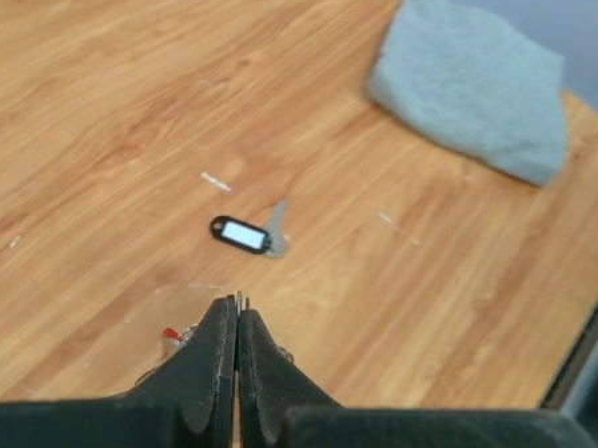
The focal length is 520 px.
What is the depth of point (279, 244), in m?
0.402
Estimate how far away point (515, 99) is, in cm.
49.6
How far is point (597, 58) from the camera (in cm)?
56.8
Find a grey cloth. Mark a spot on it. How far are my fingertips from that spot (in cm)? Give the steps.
Where the fingertips would meet: at (236, 317), depth ≈ 14.9 cm
Grey cloth: at (458, 74), depth ≈ 49.6 cm
Forward = object depth - fingertip depth = 49.6 - 14.9 = 34.7 cm
Right of the fingertips ≈ 21.1 cm
Down from the fingertips ≈ -19.0 cm
Straight-line distance = √(forward² + right² + down²) = √(34.7² + 21.1² + (-19.0)²) = 44.8 cm
